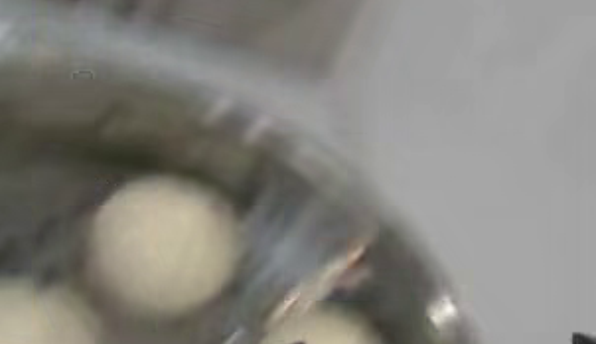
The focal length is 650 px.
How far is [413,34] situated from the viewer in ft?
2.541

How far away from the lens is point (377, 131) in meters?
0.801

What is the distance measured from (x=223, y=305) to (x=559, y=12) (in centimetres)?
43.0

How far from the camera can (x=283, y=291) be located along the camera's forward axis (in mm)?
392

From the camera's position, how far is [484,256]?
619mm

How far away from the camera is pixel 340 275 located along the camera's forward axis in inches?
15.74

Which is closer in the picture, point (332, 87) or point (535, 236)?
point (535, 236)

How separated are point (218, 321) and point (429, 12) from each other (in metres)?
0.516

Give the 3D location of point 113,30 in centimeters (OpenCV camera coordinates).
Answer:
(-19.9, -15.5, 77.3)

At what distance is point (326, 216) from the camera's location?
0.406 metres

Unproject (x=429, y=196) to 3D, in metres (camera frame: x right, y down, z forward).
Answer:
(0.144, 0.027, 0.702)

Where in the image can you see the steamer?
(74, 224)

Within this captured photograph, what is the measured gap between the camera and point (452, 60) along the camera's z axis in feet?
2.323

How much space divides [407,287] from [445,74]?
0.397 metres

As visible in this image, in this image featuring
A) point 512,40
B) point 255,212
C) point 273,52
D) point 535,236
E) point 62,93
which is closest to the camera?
point 62,93

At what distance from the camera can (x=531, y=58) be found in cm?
61.4

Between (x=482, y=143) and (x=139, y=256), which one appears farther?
(x=482, y=143)

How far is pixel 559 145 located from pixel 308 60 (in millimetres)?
484
